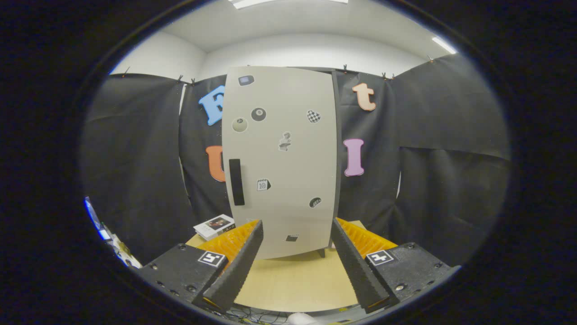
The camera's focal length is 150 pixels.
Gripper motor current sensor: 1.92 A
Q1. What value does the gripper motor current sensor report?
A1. 1.92 A

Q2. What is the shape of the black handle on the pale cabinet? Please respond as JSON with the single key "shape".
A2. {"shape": "rectangular"}

Q3. From this vantage point, how far off is the tall pale grey shoe cabinet located at column 282, row 153, in inches?
A3. It's 15 inches away.

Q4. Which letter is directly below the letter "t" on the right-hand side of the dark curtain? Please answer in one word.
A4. I

Q5. Between pixel column 169, row 164 and the tall pale grey shoe cabinet located at column 282, row 153, how far is it, in inches?
A5. Roughly 40 inches.

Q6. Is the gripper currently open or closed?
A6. It is open.

